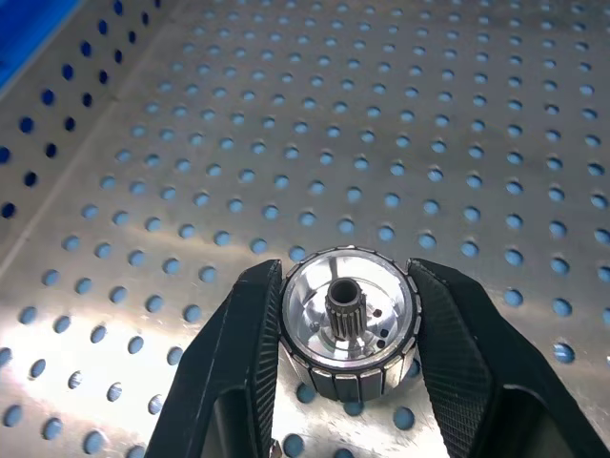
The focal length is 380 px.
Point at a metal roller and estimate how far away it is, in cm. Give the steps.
Location: (347, 334)
Endpoints: (281, 323), (417, 323)
Apparent size = 417 − 281 = 136 px
True size ≈ 3.1 cm
Distance = focal length × true size ÷ apparent size = 380 × 3.1 ÷ 136 = 8.7 cm
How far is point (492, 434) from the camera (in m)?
0.061
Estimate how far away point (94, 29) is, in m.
0.176
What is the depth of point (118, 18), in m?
0.188
